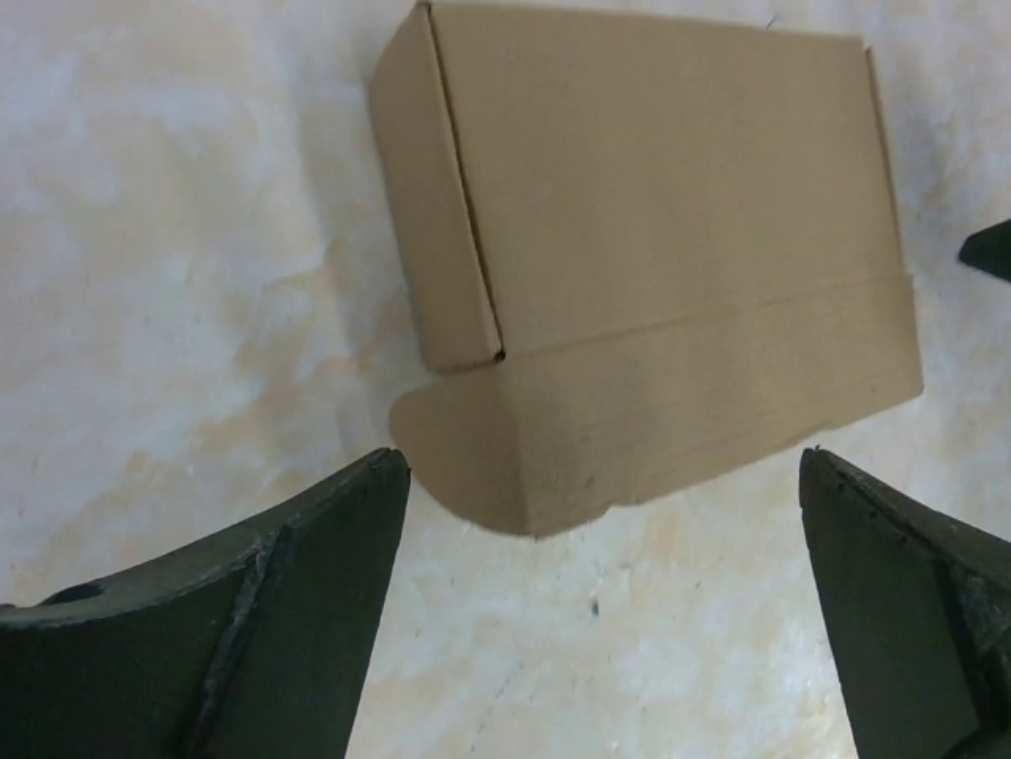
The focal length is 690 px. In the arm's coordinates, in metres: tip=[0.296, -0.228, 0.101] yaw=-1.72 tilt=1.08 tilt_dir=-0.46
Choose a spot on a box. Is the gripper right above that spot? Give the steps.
Box: at (637, 182)
Where the gripper would land: (534, 467)
Error right in the picture ≈ 0.030 m
Error up in the picture ≈ 0.082 m
Picture right, in the arm's axes = (cos(yaw), sin(yaw)) = (cos(-1.72), sin(-1.72)) = (-0.149, -0.989)
Picture up, in the arm's axes = (-sin(yaw), cos(yaw)) = (0.989, -0.149)
Move = error right × picture right + error up × picture up = 0.030 × (-0.149, -0.989) + 0.082 × (0.989, -0.149) = (0.077, -0.042) m
New position = tip + move = (0.296, -0.228) + (0.077, -0.042) = (0.373, -0.270) m
Distance to move = √(0.077² + (-0.042)²) = 0.088 m
Lined up (within 0.02 m)? 0.088 ≥ 0.02, so no
